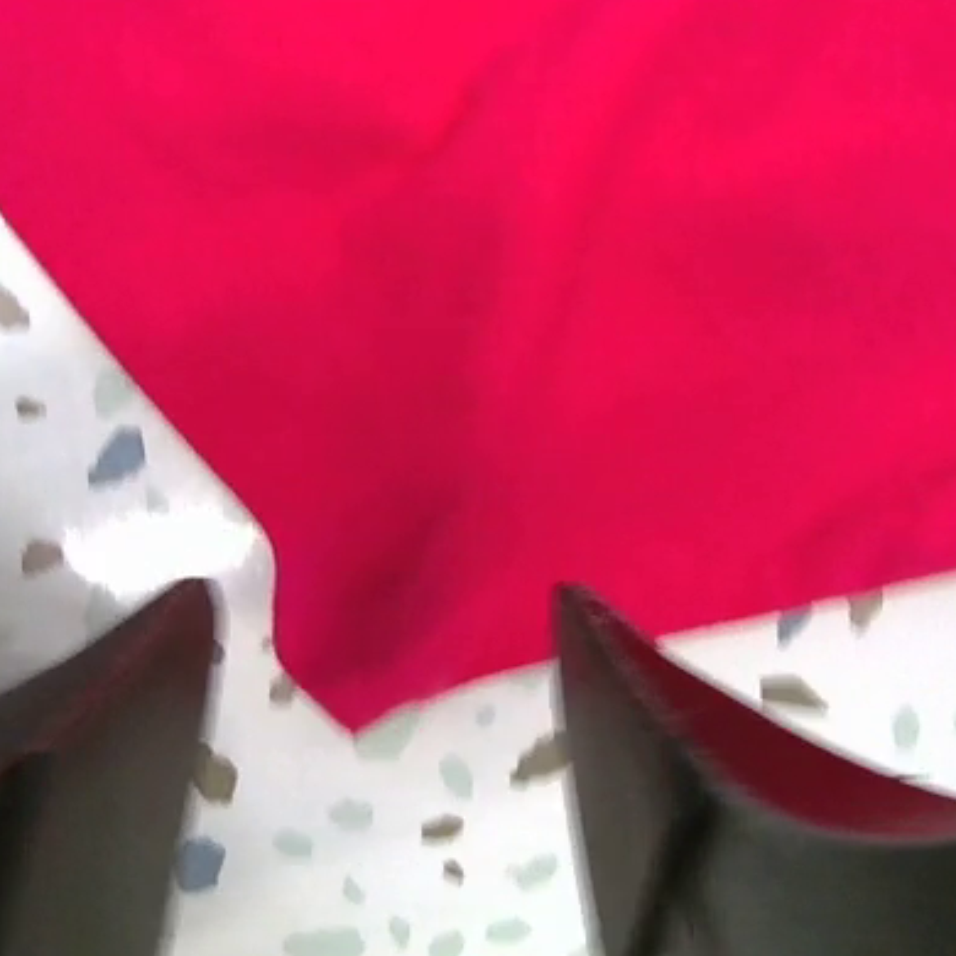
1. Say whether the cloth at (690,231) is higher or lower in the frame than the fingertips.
In the frame, the cloth at (690,231) appears higher than the fingertips.
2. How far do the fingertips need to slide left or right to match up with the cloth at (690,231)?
Close to 6.3 cm to the right.
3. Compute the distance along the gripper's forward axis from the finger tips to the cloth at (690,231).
Still 8.9 cm.
